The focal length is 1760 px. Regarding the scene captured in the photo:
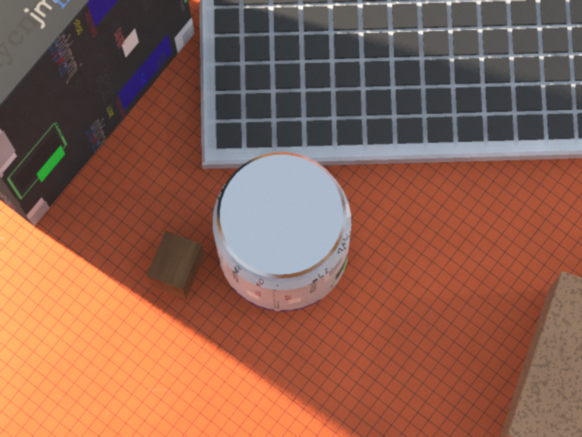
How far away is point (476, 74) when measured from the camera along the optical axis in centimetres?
111.4

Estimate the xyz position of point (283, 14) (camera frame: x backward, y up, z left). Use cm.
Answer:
(-112.4, 13.1, 0.5)

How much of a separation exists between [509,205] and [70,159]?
27.7 centimetres

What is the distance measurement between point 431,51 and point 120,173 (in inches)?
8.36

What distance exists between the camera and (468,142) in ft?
3.63

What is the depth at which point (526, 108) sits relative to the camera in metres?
1.11

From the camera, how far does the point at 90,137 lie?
3.573 ft

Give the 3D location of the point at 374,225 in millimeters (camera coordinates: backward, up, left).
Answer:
(-1109, -4, -52)

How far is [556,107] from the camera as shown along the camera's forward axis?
1.11m

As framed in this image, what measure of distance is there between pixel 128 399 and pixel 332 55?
0.826ft

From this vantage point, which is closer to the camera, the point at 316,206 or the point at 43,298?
the point at 316,206

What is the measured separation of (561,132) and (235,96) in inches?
8.14

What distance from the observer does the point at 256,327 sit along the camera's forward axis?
109.5 centimetres

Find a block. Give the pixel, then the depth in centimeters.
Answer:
[175,265], 107.0 centimeters

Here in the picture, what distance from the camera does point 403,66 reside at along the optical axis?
1115 millimetres

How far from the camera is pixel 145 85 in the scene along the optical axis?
3.674 ft
